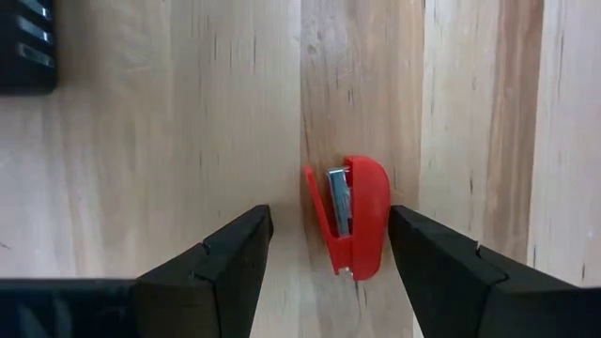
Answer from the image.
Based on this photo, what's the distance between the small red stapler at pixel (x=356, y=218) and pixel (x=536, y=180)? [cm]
7

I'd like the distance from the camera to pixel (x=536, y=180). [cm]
11

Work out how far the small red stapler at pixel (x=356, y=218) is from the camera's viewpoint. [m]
0.10

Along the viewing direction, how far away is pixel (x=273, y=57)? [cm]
10

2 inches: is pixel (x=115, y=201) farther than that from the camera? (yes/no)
yes

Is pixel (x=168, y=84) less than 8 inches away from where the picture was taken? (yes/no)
yes

